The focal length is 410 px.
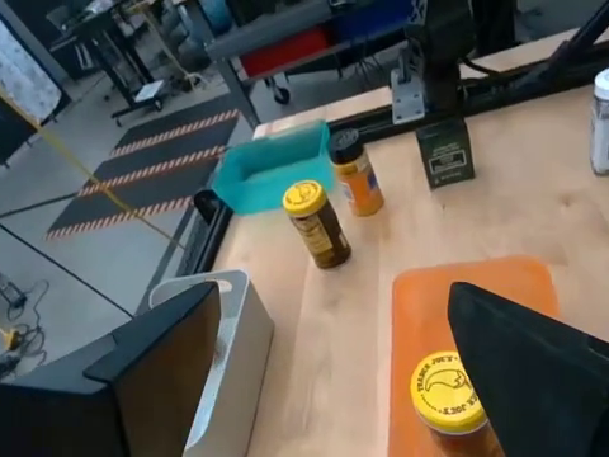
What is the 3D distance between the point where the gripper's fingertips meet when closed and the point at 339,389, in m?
0.319

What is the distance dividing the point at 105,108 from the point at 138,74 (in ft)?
2.759

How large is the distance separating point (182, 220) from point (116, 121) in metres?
2.578

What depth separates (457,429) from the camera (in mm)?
238

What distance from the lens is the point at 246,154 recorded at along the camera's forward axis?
0.736 metres

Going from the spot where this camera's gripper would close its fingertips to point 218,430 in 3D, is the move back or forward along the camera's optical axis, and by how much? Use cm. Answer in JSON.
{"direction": "forward", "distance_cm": 23.7}

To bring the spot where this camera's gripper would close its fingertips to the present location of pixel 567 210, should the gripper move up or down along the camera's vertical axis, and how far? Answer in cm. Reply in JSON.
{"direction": "up", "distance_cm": 4.0}

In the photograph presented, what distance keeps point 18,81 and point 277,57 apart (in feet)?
14.476

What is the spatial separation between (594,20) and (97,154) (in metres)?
4.106

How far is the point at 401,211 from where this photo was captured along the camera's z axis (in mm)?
540

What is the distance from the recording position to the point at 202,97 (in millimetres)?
3816

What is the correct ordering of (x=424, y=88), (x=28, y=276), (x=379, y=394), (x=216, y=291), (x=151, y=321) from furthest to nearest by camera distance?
1. (x=28, y=276)
2. (x=424, y=88)
3. (x=379, y=394)
4. (x=216, y=291)
5. (x=151, y=321)

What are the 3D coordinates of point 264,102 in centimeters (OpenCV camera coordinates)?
(-30.3, -95.4, 311.6)

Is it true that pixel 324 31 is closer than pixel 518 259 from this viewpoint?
No

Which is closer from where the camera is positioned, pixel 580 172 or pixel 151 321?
pixel 151 321

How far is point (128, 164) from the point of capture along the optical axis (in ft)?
11.061

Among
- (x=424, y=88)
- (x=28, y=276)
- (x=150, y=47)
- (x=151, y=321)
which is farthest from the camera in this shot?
(x=150, y=47)

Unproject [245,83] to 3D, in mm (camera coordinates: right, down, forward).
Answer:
(-350, -860, 2437)

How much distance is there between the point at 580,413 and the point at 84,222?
3.282 meters

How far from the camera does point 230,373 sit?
0.375 m

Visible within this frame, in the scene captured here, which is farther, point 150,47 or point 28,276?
point 150,47

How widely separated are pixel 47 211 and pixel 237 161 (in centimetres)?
330.9

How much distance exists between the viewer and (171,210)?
2552 mm

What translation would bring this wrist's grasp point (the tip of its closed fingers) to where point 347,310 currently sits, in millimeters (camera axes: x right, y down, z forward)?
(39, 72, 351)

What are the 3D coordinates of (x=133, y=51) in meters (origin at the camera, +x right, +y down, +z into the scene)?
(-1.735, -1.799, 4.148)

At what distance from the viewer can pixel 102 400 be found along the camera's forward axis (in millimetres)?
54

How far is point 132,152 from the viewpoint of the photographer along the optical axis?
11.599 ft
